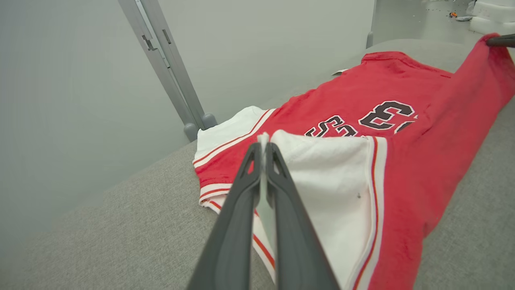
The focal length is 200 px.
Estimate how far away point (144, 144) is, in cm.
57.8
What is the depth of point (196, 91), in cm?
60.3
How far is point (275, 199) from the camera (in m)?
0.074
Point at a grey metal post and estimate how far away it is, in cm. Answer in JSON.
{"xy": [166, 74], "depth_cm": 53.4}
